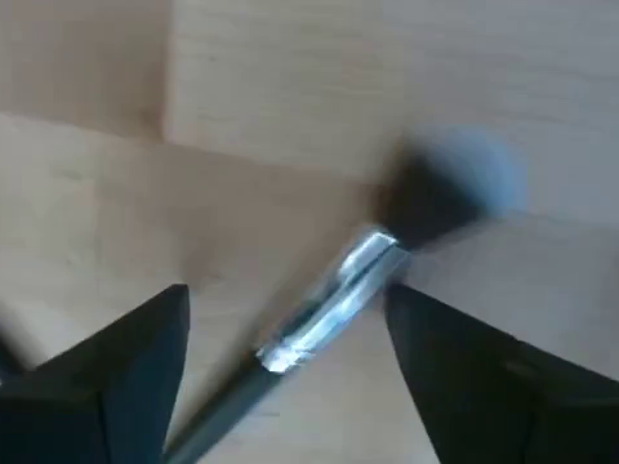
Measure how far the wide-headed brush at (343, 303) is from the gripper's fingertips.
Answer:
0.012 m.
